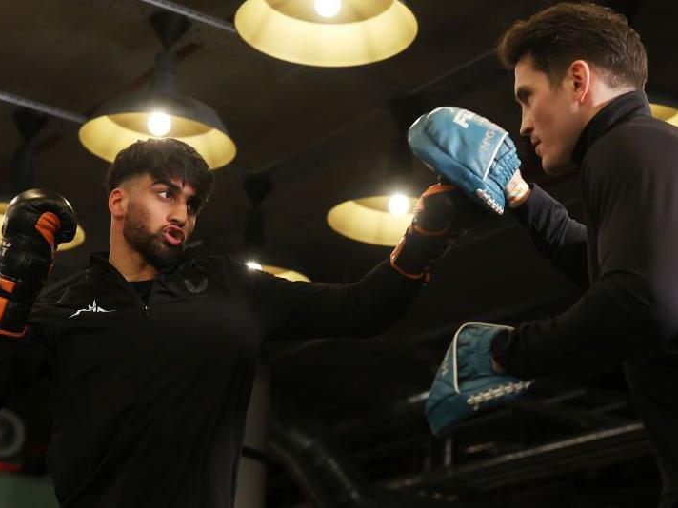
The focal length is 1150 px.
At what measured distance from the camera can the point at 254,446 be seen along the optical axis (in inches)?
297

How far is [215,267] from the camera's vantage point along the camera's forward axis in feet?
8.87

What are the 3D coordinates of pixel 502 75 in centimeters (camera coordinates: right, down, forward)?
(74, -81, 522)

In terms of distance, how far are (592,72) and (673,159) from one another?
0.32 meters

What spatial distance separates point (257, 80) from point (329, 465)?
4521mm

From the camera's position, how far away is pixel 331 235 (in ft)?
24.4

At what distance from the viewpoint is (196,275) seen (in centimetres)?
267

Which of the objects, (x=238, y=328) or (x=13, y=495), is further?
(x=13, y=495)

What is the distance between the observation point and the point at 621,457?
8459 mm

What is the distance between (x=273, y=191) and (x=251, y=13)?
2.73 meters

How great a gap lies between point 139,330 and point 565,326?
1.06 meters

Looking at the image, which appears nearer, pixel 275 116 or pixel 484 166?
pixel 484 166

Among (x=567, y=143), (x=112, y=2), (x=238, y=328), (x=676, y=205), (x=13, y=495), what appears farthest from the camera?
(x=13, y=495)

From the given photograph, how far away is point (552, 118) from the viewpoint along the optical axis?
2115 millimetres

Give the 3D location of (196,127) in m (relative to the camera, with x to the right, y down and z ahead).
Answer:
(-0.61, -0.54, 4.93)

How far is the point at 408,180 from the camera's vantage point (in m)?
5.16

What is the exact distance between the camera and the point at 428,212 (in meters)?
2.43

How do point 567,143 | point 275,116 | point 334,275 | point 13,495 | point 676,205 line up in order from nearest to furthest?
point 676,205 → point 567,143 → point 275,116 → point 334,275 → point 13,495

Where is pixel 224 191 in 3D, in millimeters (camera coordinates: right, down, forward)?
(-683, -371, 6894)

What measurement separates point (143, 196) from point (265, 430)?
5198 millimetres

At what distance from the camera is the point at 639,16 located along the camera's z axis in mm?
4867

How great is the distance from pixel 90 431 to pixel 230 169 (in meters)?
4.17

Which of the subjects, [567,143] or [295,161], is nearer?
[567,143]
